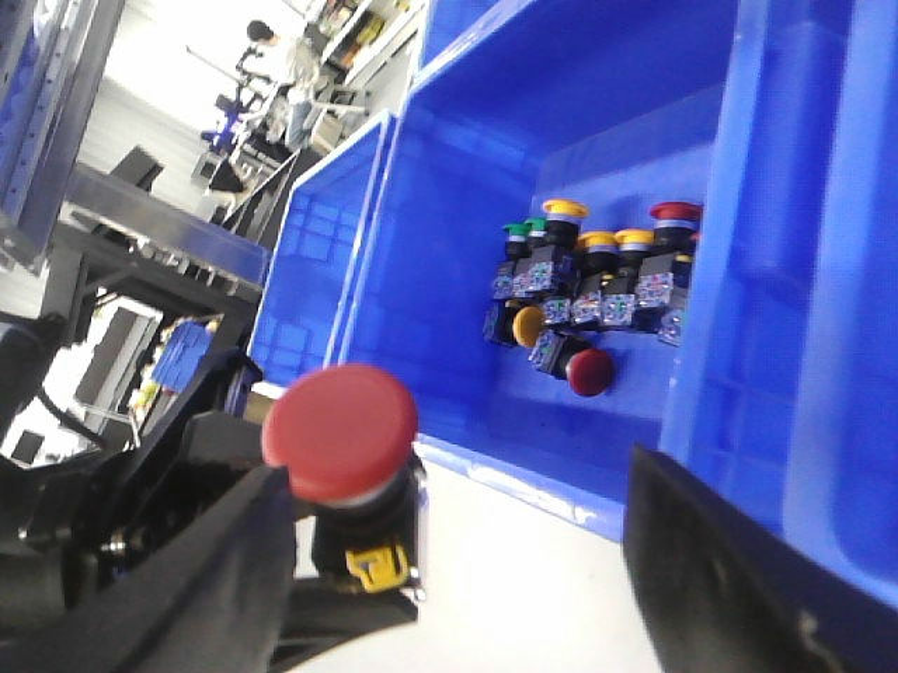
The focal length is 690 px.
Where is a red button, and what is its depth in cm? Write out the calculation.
Pixel: (341, 431)
Edges: (293, 384), (388, 479)
Size in the image = √((388 − 293)² + (479 − 384)²) = 134 px
Real size ≈ 3.5 cm
Depth = focal length × real size / size in the image = 690 × 3.5 / 134 = 18.0 cm
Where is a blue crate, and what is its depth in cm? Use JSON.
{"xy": [329, 213], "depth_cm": 108.1}
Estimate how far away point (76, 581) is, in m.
0.21
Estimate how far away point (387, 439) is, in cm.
16.5
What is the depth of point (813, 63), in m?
0.28
